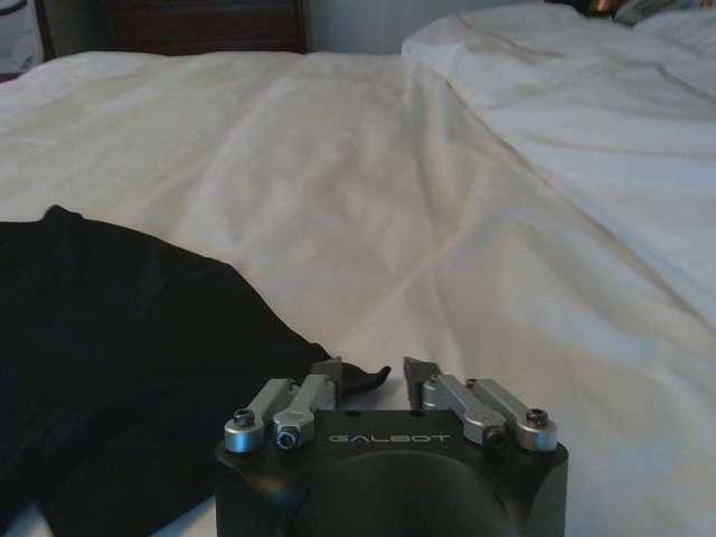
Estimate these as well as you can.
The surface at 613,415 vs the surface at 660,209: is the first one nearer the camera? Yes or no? yes
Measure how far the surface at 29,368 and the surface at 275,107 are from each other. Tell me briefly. Close to 55.8 cm.
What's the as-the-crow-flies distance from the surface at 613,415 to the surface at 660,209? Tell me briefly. They're about 18.1 cm apart.
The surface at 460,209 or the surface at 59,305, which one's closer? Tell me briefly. The surface at 59,305 sits closer.
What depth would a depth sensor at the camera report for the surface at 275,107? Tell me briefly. Roughly 71.4 cm from the viewpoint.
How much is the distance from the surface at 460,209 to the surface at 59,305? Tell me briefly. Around 35.0 cm, point to point.
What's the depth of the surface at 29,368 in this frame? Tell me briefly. The depth is 26.8 cm.
